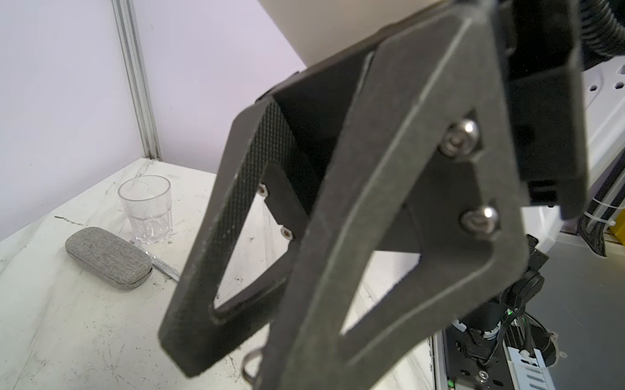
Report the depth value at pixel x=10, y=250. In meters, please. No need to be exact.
0.45 meters.
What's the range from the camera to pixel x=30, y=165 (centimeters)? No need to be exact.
52 centimeters.
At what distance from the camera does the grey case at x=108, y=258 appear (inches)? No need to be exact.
16 inches.
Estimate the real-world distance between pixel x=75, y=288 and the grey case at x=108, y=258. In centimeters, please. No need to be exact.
6 centimeters.
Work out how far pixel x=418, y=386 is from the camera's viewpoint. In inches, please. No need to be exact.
14 inches.
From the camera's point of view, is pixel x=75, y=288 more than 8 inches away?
Yes.
